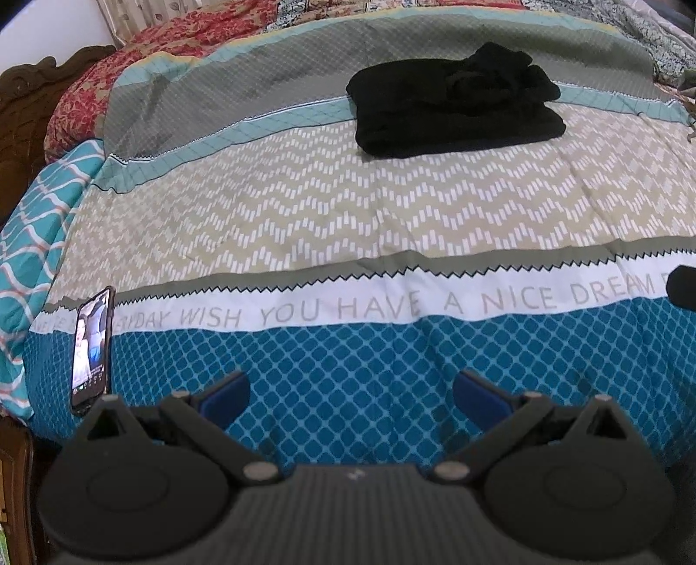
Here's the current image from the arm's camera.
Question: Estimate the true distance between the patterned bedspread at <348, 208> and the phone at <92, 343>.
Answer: About 33.1 centimeters

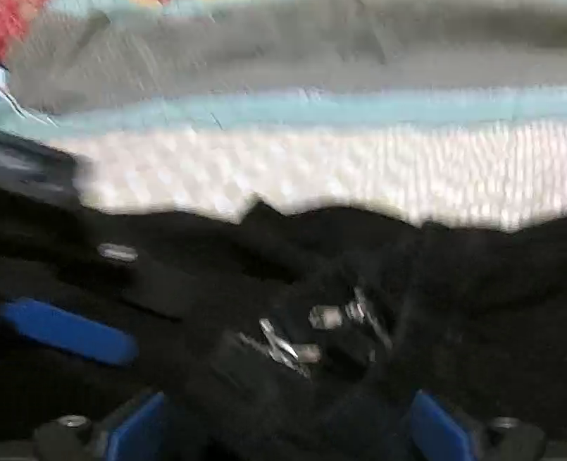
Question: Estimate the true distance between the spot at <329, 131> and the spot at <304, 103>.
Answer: About 11.3 centimeters

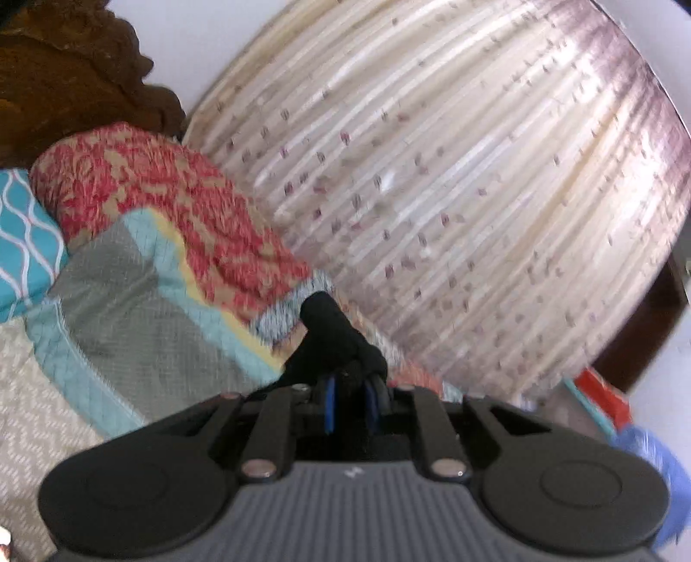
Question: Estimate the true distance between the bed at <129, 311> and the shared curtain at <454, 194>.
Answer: About 113.2 centimeters

